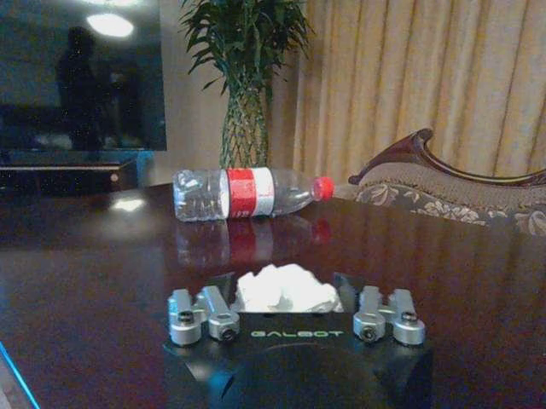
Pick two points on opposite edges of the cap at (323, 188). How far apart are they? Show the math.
True size: about 3.0 cm
Edge pixels: (323, 177), (323, 199)
Apparent size = 199 - 177 = 22 px
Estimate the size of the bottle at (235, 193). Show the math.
True size: about 20.9 cm
Edge pixels: (174, 195), (333, 191)
Apparent size = sqrt((333 - 174)^2 + (195 - 191)^2) = 159 px
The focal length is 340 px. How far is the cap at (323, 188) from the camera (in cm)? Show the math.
Distance from the camera = focal length * true size / apparent size = 340 * 3.0 / 22 = 46.4 cm
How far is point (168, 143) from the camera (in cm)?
259.3
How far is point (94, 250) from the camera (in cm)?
33.1
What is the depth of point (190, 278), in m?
0.275
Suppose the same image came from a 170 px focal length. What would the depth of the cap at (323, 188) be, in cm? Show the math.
Distance from the camera = focal length * true size / apparent size = 170 * 3.0 / 22 = 23.2 cm
